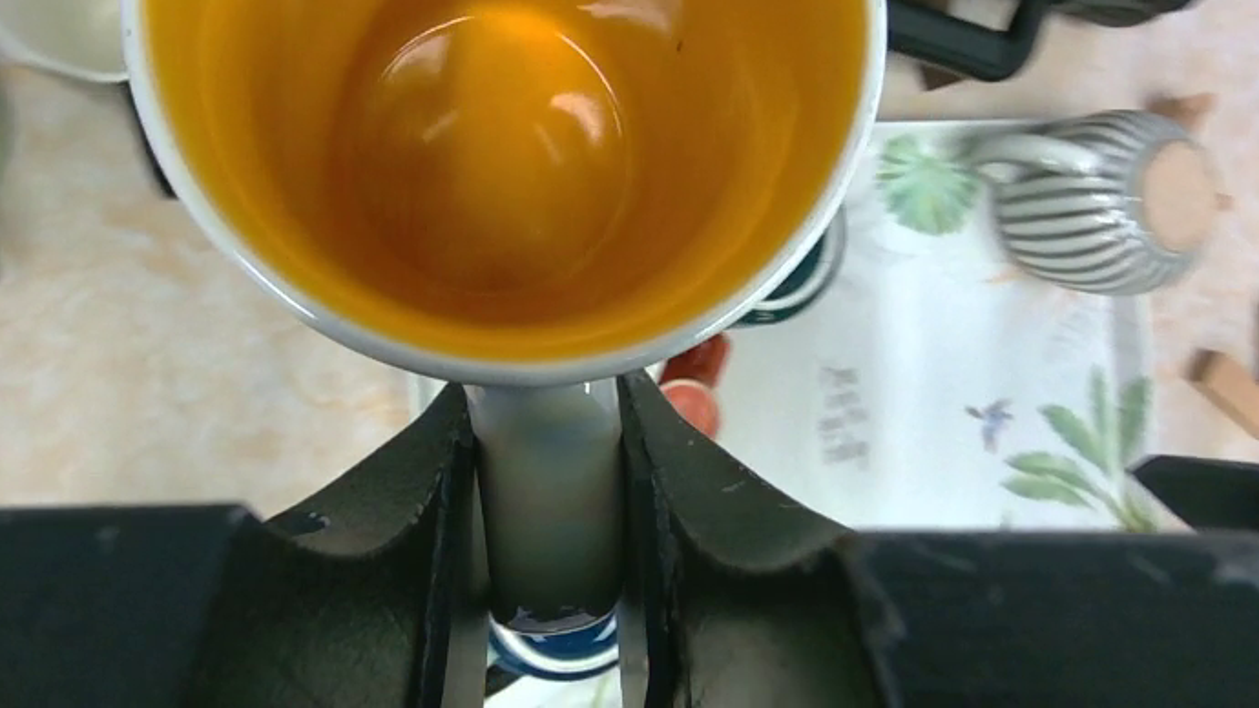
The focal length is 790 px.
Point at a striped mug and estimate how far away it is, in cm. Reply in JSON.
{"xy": [1108, 197], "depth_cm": 40.1}
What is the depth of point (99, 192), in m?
0.34
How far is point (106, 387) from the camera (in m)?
0.34
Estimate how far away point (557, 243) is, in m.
0.16
